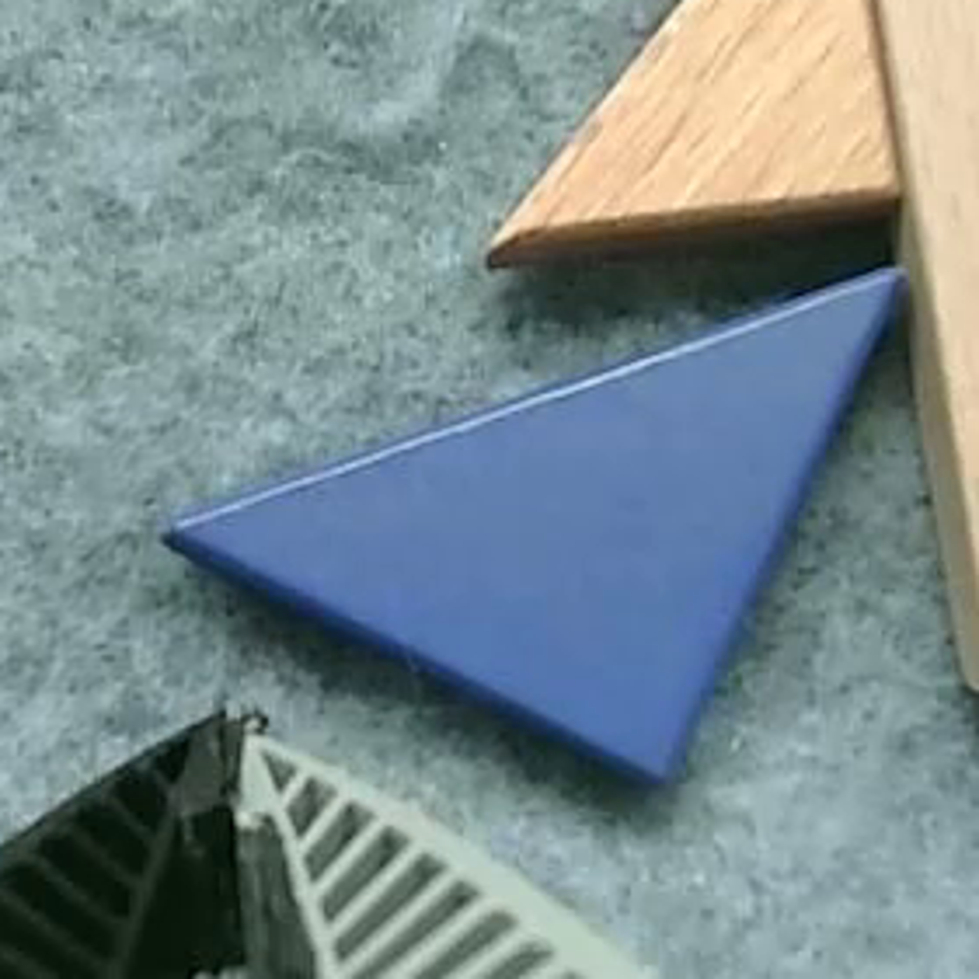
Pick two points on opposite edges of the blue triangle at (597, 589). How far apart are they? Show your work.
Real span ≈ 3.3 cm
Edge pixels: (530, 398), (664, 779)
Span in the image = √((664 − 530)² + (779 − 398)²) = 404 px
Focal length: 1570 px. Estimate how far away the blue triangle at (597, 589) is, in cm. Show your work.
Depth = focal length × real span / span in the image = 1570 × 3.3 / 404 = 12.8 cm
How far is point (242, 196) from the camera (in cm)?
14.5
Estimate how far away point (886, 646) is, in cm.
13.4
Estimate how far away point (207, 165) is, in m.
0.145
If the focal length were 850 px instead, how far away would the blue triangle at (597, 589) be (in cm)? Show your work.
Depth = focal length × real span / span in the image = 850 × 3.3 / 404 = 6.9 cm
